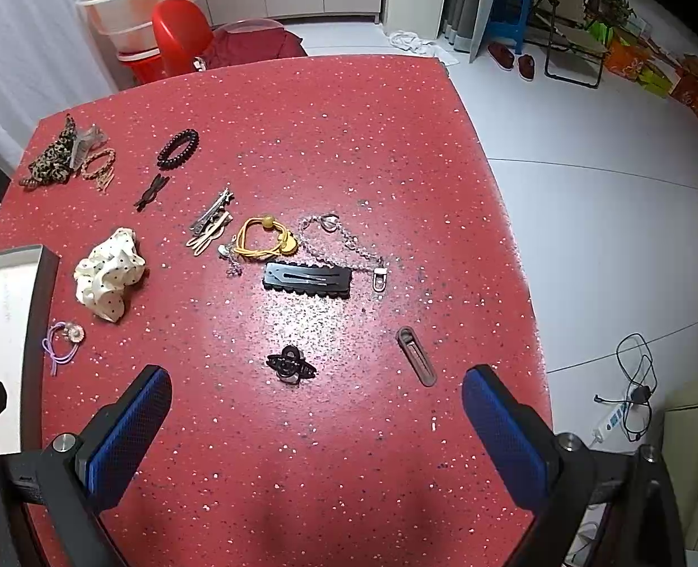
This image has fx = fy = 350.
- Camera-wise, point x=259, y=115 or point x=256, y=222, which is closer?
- Point x=256, y=222 is closer.
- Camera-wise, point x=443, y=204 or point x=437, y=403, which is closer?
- Point x=437, y=403 is closer.
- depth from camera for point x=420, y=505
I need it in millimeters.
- About 251 millimeters.
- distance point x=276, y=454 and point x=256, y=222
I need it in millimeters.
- Around 224 millimeters.
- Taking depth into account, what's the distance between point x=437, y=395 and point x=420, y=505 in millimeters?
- About 102 millimeters apart.
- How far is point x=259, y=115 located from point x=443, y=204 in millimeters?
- Just about 257 millimeters.
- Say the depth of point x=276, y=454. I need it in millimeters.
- It's about 263 millimeters away.
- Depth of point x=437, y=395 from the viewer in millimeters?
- The depth is 288 millimeters.
